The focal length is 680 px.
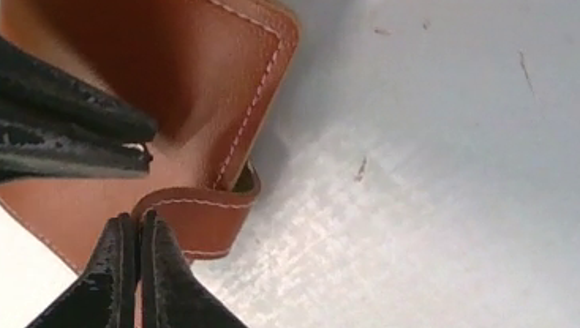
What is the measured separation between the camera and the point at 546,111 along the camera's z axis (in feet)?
0.445

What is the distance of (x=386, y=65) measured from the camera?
14.4cm

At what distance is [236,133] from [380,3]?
4.0 centimetres

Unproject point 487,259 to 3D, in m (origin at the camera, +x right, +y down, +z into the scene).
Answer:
(0.041, 0.020, 0.158)

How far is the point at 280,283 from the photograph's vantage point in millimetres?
190

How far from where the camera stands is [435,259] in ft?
0.537

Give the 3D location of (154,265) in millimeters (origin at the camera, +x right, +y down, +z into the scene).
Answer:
(-22, 17, 110)

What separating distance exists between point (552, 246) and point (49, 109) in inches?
4.12

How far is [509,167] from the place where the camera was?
0.475ft

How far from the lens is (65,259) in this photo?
0.636 feet

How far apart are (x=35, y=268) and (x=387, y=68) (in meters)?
0.164

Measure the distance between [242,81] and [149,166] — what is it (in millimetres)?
33

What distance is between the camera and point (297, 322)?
195 millimetres

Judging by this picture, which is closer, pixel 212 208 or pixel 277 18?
pixel 277 18

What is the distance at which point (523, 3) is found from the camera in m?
0.128

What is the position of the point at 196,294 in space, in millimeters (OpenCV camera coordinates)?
(-14, 19, 99)

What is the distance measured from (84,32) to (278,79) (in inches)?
1.84

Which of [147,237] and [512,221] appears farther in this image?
[512,221]

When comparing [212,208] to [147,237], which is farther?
[212,208]

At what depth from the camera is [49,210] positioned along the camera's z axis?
186mm
